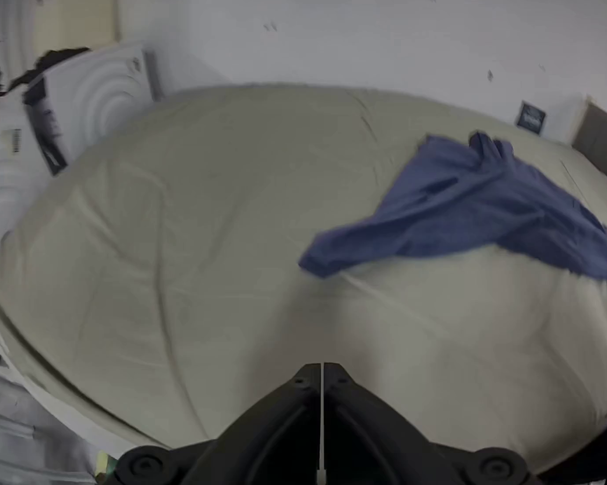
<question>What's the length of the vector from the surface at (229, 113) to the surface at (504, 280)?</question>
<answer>51.0cm</answer>
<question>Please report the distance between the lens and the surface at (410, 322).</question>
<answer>18.1cm</answer>
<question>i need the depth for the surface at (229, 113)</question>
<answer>43.0cm</answer>
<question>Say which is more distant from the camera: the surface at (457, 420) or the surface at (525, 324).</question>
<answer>the surface at (525, 324)</answer>
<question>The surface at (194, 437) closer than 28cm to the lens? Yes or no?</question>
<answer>yes</answer>
